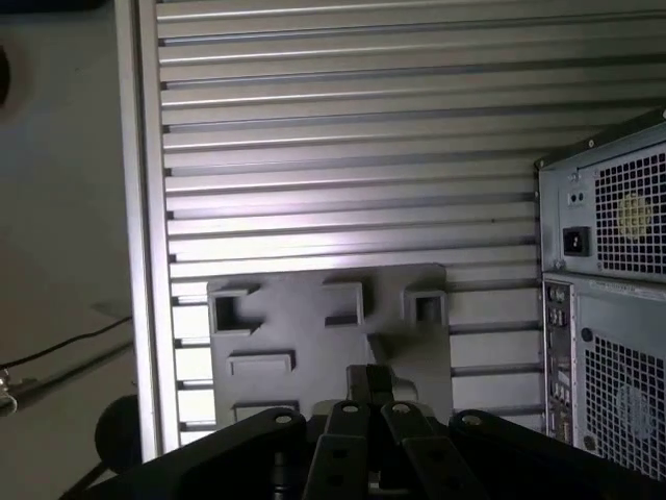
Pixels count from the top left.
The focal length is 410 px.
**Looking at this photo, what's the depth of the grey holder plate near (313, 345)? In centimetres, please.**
37.2 cm.

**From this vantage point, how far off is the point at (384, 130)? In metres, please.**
0.373 m.

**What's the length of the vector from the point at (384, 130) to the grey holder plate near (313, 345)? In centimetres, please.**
20.4 cm.

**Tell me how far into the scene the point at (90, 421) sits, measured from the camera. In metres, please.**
1.200 m.

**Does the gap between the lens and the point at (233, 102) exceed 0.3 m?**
Yep.

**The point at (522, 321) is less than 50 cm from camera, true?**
Yep.

